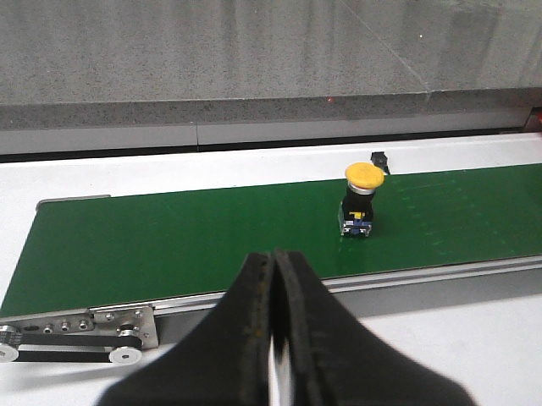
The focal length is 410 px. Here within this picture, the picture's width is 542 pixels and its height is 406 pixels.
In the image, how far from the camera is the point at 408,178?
1.711ft

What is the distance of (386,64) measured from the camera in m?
0.743

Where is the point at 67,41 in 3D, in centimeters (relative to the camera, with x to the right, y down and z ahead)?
(-37.3, -26.2, 76.5)

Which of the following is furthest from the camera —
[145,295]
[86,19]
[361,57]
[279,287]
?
[86,19]

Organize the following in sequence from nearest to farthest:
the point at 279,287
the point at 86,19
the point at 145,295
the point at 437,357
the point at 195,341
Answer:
the point at 195,341 → the point at 279,287 → the point at 145,295 → the point at 437,357 → the point at 86,19

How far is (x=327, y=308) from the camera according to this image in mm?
81

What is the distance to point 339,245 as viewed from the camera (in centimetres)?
43.0

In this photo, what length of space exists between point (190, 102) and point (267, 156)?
0.148 meters

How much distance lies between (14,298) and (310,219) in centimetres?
29.1

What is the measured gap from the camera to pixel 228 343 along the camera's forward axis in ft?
0.226

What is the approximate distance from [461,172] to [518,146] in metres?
0.267

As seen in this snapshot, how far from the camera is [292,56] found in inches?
30.03

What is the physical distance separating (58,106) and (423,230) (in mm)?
509

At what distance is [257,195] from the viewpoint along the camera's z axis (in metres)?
0.489

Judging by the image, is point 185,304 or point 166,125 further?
point 166,125

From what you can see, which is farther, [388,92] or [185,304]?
[388,92]

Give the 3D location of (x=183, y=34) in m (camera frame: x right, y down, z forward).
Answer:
(-0.174, -0.297, 0.825)

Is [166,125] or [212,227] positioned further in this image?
[166,125]

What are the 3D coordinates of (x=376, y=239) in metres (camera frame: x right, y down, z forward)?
(0.111, 0.059, 0.439)

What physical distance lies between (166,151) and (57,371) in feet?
1.206

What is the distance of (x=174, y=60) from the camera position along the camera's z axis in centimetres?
72.2

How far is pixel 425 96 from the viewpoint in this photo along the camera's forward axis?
2.213ft

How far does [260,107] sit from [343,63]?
20.2 cm
